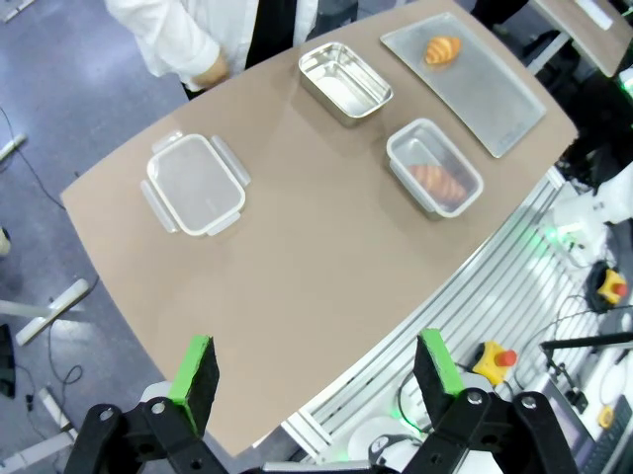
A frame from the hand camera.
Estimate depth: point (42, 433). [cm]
111.8 centimeters

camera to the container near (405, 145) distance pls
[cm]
70.0 centimeters

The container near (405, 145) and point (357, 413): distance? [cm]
56.8 centimeters

